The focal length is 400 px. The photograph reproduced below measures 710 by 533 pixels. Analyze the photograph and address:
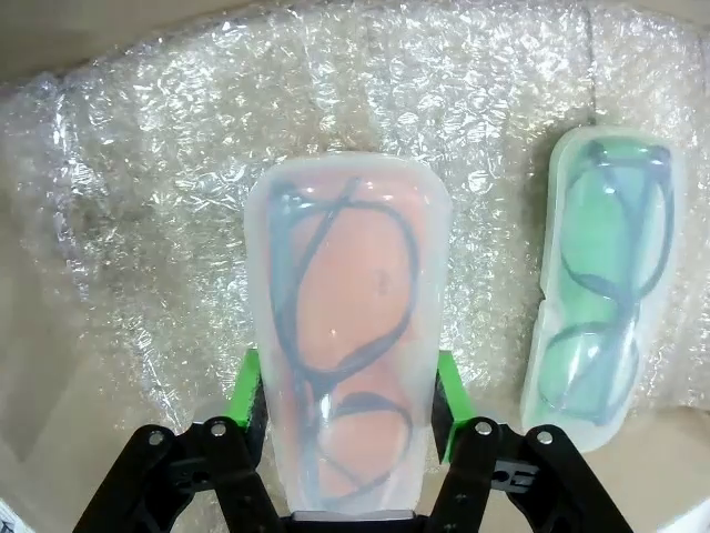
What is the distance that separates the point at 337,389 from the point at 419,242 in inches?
2.09

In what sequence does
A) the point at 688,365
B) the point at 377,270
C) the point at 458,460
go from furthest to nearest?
the point at 688,365 → the point at 377,270 → the point at 458,460

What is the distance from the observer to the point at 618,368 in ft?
0.518

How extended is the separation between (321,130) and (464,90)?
2.14 inches

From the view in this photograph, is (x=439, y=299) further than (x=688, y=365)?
No

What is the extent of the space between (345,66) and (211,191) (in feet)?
0.216

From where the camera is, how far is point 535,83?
0.131 meters

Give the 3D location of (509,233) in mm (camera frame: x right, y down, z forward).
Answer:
(64, -17, 157)

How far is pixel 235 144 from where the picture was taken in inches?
5.23

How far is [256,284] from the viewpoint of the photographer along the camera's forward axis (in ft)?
0.388

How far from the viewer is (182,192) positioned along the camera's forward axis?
13.8 centimetres

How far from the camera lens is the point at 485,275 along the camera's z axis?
0.538ft

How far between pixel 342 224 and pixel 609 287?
11.6 cm

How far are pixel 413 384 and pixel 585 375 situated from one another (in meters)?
0.096

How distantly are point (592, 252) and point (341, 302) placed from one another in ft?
0.338

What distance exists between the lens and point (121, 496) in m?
0.071

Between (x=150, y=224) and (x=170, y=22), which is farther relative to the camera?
(x=150, y=224)

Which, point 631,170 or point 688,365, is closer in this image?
point 631,170

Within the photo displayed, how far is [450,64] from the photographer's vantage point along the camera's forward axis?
128mm

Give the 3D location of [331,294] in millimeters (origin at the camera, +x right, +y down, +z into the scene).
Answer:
(-7, 6, 118)

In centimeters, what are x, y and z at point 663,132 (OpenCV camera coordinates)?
(14.4, -6.6, 13.9)

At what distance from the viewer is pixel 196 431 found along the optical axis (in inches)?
3.92

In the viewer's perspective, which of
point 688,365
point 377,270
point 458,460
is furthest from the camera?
point 688,365
